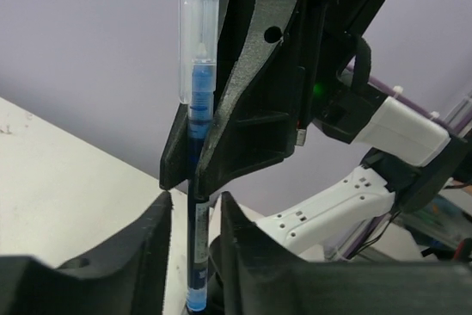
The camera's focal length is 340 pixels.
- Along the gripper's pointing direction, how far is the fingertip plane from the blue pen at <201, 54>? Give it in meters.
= 0.03
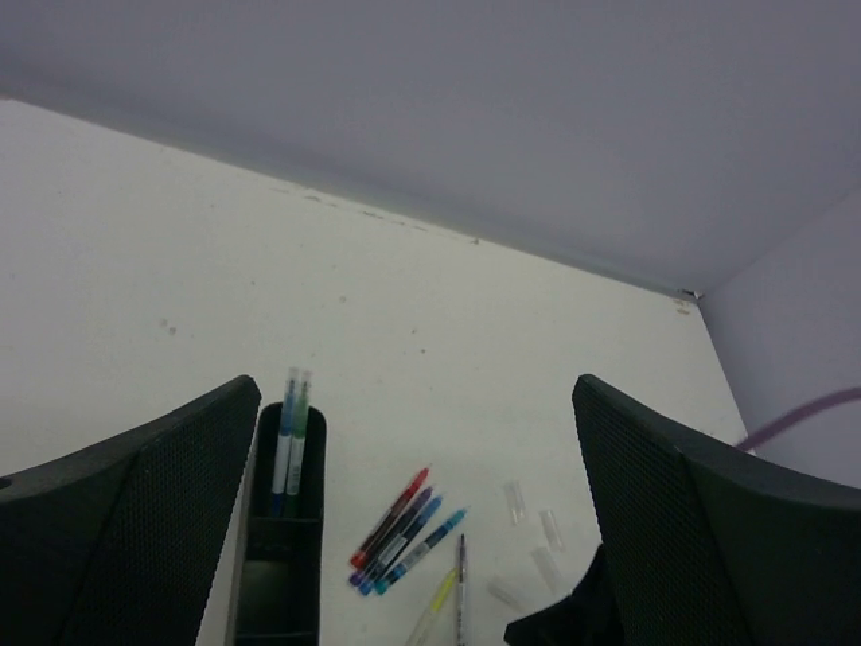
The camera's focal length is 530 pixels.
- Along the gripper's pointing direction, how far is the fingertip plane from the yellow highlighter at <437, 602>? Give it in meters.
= 0.04
